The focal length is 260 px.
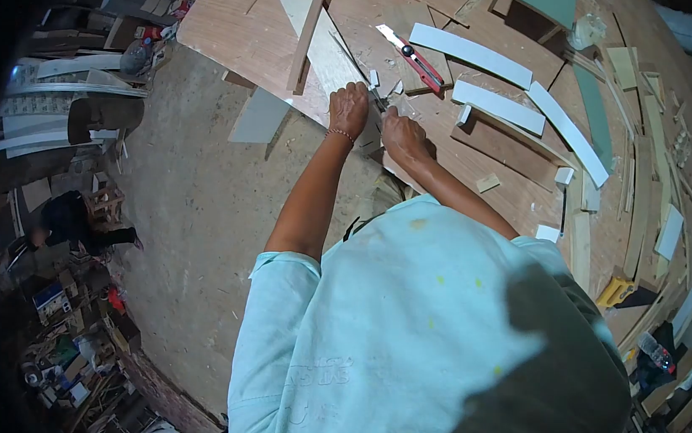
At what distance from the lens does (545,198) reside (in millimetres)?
435

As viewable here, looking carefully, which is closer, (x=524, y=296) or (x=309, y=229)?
(x=524, y=296)

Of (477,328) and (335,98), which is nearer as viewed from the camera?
(477,328)

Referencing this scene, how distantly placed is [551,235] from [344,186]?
1.034 metres

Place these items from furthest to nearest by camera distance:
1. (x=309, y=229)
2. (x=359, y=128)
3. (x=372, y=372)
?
(x=359, y=128), (x=309, y=229), (x=372, y=372)

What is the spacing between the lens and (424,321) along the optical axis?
0.202 meters

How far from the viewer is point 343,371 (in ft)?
0.584

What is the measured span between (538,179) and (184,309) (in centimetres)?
259.8

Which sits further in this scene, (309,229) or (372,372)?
(309,229)

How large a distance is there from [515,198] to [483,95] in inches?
8.80

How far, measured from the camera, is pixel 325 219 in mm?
334

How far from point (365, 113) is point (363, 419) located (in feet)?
1.368

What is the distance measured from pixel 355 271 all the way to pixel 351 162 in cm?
109.3

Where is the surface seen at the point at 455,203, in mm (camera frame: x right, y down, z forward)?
(154, -20, 343)

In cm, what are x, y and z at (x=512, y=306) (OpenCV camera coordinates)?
(14.0, 7.7, 17.8)

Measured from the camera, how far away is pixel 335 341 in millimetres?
200

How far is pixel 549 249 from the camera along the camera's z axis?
26.2cm

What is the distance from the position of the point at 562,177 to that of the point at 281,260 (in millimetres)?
514

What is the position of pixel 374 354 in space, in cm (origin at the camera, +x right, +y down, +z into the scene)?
(2.0, 10.8, 18.3)

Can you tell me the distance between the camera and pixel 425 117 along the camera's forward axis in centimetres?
46.6

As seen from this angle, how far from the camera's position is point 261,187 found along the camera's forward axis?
144.2cm

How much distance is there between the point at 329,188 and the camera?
348mm

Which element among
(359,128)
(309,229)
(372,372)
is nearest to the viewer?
(372,372)
